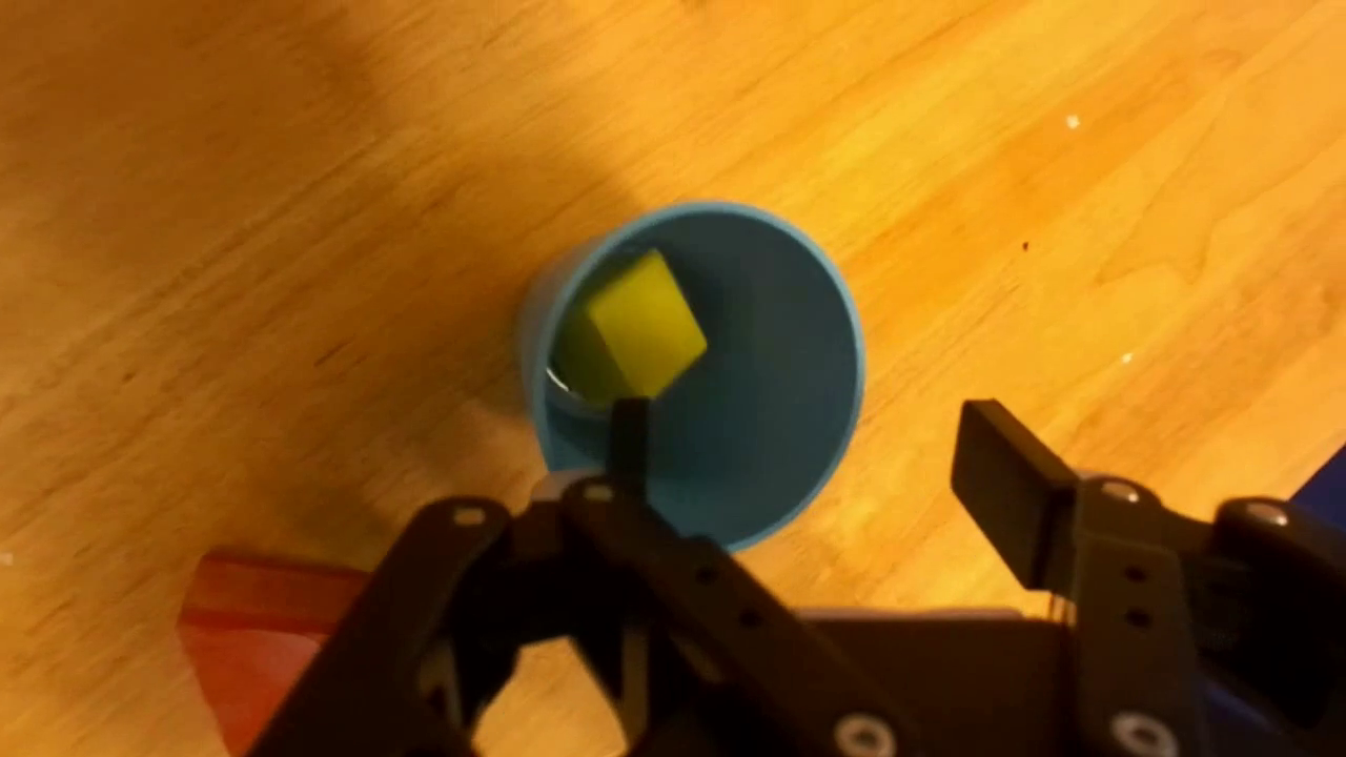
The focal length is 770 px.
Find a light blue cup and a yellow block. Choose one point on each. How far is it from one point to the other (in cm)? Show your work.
Light blue cup: pixel (778, 347), depth: about 20.0 cm
Yellow block: pixel (653, 326), depth: about 20.2 cm
Difference across the image: about 3.3 cm
Depth difference = 20.2 - 20.0 = 0.2 cm
Straight-line distance = sqrt(difference across the image^2 + depth difference^2) = sqrt(3.3^2 + 0.2^2) = 3.3 cm
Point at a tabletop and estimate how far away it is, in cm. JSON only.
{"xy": [1105, 263], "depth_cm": 29.5}
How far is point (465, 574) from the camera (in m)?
0.10
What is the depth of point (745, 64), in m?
0.23
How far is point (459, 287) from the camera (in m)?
0.21
